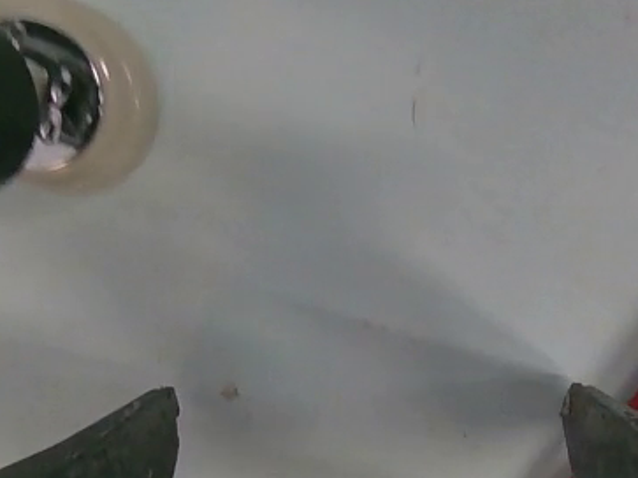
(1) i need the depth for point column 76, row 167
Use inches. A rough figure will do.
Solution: 6 inches
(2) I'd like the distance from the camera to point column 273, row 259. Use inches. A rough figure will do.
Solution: 6 inches
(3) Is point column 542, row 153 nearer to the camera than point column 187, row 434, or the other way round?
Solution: point column 542, row 153
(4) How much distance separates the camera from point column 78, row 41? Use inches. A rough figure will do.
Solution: 5 inches
